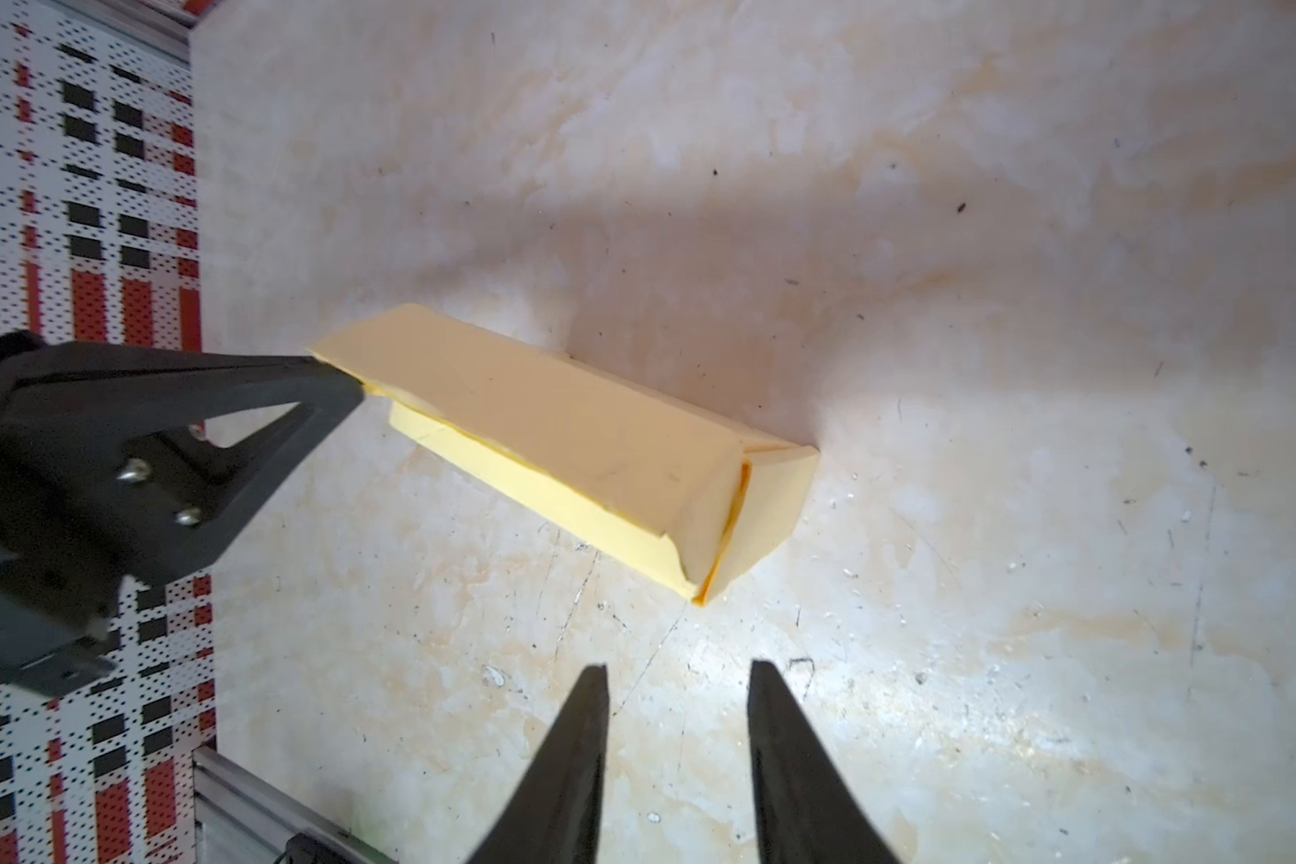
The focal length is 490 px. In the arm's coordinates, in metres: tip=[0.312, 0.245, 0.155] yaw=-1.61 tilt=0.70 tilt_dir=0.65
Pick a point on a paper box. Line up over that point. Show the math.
Paper box: at (679, 490)
Going straight down, the gripper lands at: (815, 554)
Error right in the picture: about -0.006 m
Error up in the picture: about 0.037 m
Picture right, in the arm's axes = (cos(yaw), sin(yaw)) = (cos(-1.61), sin(-1.61)) = (-0.039, -0.999)
Picture up, in the arm's axes = (-sin(yaw), cos(yaw)) = (0.999, -0.039)
Move = error right * picture right + error up * picture up = -0.006 * (-0.039, -0.999) + 0.037 * (0.999, -0.039) = (0.037, 0.005) m
Target = tip + move = (0.312, 0.245) + (0.037, 0.005) = (0.349, 0.250) m
Distance to move = sqrt(0.037^2 + 0.005^2) = 0.037 m
Lined up before the move (within 0.02 m)? 0.037 >= 0.02, so no
